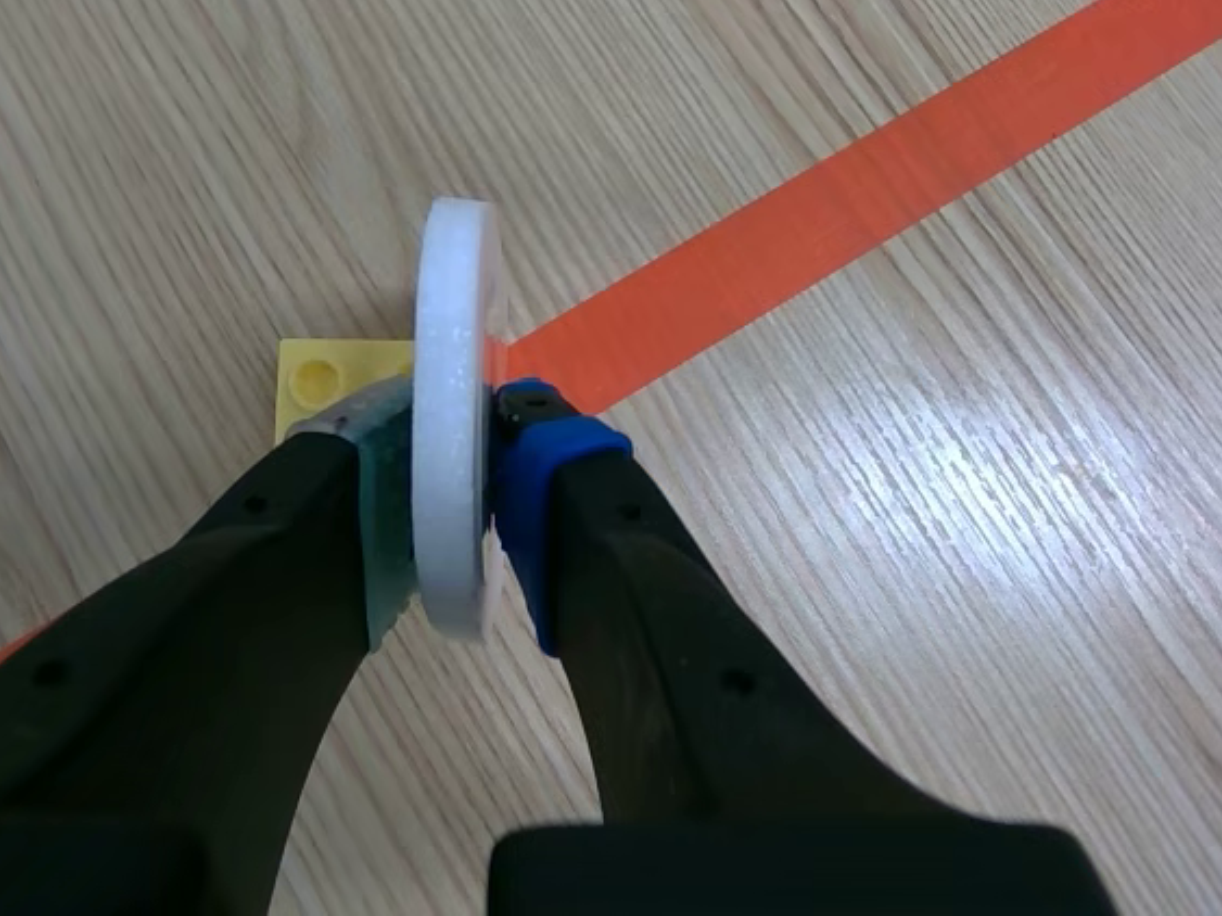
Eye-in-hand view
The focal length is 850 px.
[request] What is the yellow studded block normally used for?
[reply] Building toy structures
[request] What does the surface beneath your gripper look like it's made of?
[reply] Wood or wood-look laminate
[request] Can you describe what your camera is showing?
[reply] My dark gripper fingers are holding a thin white object with rounded edges above a wood-grain surface, with a yellow studded block and a strip of reddish-orange tape below.
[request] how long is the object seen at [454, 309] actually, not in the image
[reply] 0.053 meters.
